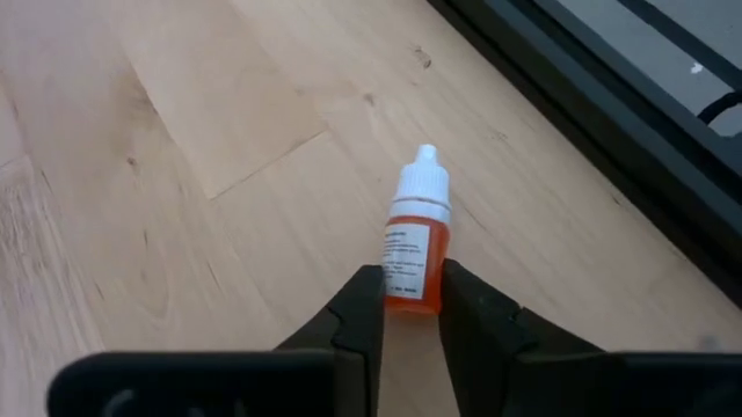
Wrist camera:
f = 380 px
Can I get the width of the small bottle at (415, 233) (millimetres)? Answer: Best guess: 17mm.
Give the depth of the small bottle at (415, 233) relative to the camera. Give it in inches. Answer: Approximately 3.9in.
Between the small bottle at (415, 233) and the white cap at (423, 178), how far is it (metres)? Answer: About 0.018m, straight-line.
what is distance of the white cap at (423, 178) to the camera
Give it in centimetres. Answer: Estimated at 10.8cm.
